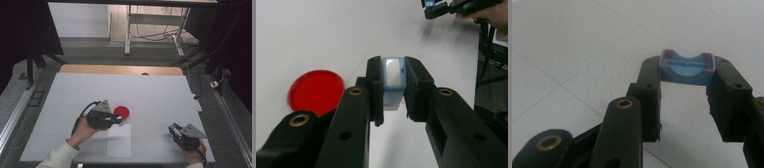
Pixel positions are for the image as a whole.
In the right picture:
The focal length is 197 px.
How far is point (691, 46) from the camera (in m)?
0.191
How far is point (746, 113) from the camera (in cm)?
6.9
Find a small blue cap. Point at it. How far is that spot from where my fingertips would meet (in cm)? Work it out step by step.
Where the fingertips would meet: at (682, 72), depth ≈ 11.2 cm
Small blue cap: at (686, 66), depth ≈ 8.1 cm
Ahead = object depth - fingertip depth = 8.1 - 11.2 = -3.1 cm
Right of the fingertips ≈ -0.1 cm
Down from the fingertips ≈ -0.4 cm
Total distance = √(ahead² + right² + down²) = √((-3.1)² + (-0.1)² + (-0.4)²) = 3.1 cm
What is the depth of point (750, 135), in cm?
6.6
